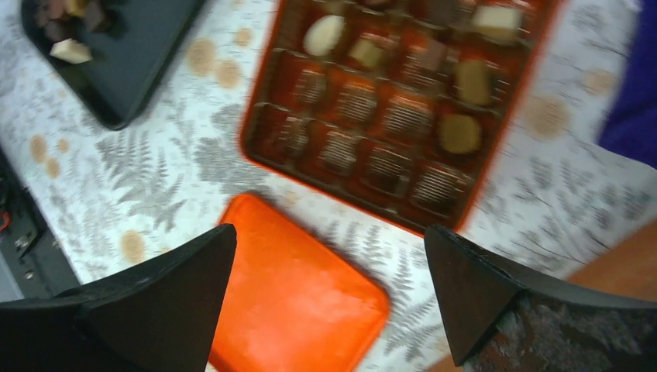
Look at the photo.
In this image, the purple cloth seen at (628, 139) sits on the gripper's right.
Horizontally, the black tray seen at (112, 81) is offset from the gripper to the left.
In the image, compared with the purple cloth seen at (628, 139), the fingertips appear lower.
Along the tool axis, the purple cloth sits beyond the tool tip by 0.075m.
